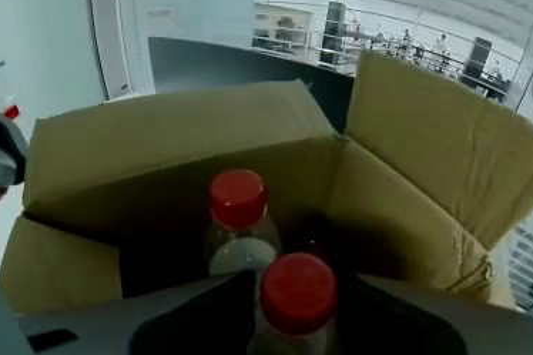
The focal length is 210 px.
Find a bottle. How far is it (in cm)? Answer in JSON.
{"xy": [242, 241], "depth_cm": 12.4}
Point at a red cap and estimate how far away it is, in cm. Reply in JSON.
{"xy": [299, 284], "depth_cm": 8.3}
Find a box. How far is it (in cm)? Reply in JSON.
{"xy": [432, 170], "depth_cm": 14.7}
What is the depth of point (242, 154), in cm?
18.4
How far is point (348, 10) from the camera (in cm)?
28.4
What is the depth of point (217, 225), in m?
0.12
